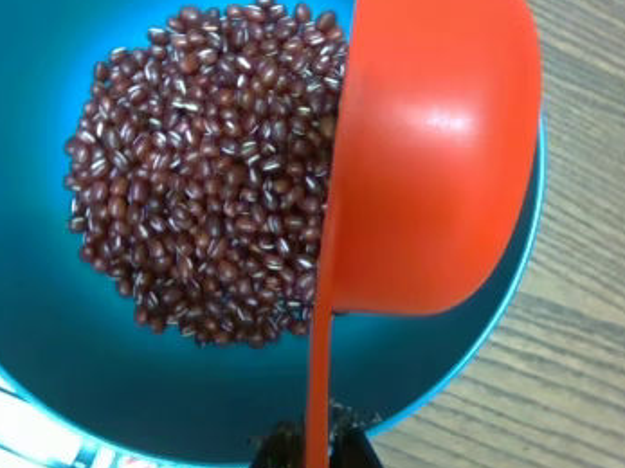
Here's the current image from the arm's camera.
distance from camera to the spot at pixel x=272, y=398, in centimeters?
Estimated at 18.5 cm.

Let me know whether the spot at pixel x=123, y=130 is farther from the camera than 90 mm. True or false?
true

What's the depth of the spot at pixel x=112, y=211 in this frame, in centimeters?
That's 19.8 cm.

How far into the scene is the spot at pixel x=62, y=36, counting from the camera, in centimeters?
It's roughly 18.9 cm from the lens.

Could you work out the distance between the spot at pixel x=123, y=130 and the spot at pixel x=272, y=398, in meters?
My estimate is 0.102 m.

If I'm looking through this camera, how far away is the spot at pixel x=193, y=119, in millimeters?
Estimated at 199 mm.

